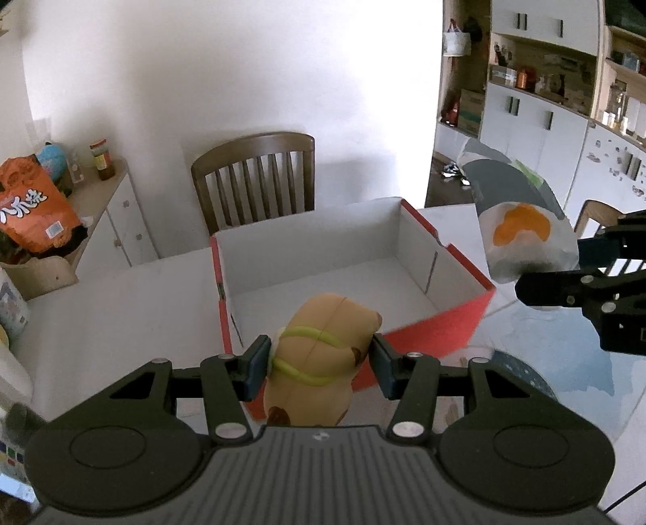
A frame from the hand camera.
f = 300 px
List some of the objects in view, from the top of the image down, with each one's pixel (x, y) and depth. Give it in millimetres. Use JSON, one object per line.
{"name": "white tote bag", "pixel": [456, 43], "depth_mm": 2062}
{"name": "cardboard box", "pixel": [499, 75], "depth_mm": 1758}
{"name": "brown glass jar", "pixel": [522, 77], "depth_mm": 1682}
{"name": "cardboard box", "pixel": [471, 106], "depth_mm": 2195}
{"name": "white cabinet", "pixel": [547, 138], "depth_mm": 1577}
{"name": "brown glass jar", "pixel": [104, 164], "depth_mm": 777}
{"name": "brown wooden chair", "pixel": [259, 168], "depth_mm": 1053}
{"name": "white cabinet", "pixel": [120, 240], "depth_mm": 751}
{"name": "cardboard box", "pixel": [382, 255], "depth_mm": 487}

